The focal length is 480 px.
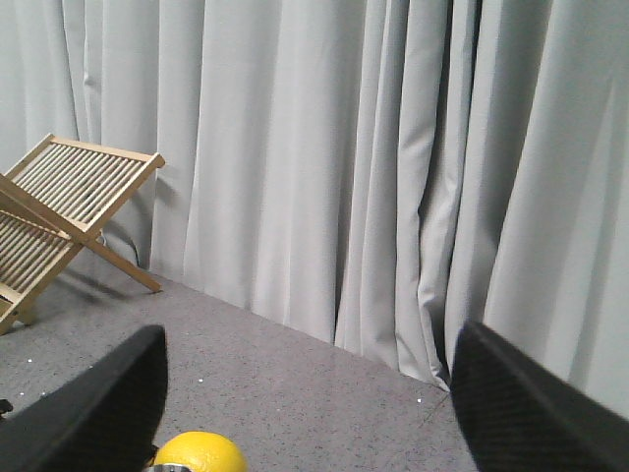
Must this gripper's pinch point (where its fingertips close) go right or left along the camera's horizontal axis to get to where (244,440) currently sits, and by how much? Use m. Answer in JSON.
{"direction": "left", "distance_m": 0.087}

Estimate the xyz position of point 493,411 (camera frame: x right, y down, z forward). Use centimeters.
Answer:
(3.4, 3.6, 9.5)

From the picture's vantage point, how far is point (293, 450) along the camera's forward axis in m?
0.552

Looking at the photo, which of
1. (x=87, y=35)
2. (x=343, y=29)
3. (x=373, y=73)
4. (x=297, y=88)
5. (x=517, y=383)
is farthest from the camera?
(x=87, y=35)

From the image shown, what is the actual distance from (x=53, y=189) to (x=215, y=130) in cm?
42.4

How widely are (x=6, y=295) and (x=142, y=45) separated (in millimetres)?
528

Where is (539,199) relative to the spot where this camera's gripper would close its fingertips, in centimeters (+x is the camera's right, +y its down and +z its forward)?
(26.5, -6.4, 46.6)

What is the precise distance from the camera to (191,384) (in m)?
0.666

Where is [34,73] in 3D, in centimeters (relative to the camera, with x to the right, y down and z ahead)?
(-69.7, -37.5, 119.4)

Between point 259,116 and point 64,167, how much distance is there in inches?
20.07

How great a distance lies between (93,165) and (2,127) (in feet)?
1.656

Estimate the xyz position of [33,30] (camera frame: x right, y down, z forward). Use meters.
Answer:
(-0.684, -0.468, 1.166)

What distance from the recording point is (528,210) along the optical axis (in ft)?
1.930

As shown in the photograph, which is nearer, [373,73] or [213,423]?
[213,423]

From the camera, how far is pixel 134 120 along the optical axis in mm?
1019

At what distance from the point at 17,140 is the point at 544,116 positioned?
1303 mm

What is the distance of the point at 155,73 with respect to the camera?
973mm

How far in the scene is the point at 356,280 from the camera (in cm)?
75.2

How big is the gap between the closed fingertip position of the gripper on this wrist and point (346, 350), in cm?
69.7

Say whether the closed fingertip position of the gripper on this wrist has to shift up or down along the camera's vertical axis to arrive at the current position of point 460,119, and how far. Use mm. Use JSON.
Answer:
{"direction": "up", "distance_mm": 167}

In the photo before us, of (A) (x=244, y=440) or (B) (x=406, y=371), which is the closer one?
(A) (x=244, y=440)

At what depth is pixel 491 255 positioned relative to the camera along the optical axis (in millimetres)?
633

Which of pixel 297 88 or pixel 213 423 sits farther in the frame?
pixel 297 88

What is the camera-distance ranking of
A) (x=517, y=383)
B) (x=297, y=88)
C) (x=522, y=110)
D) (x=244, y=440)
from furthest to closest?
(x=297, y=88) > (x=522, y=110) > (x=244, y=440) > (x=517, y=383)

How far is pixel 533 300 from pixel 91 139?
0.990 metres

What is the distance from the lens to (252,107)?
856 mm

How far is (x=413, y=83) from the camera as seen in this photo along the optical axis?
641 millimetres
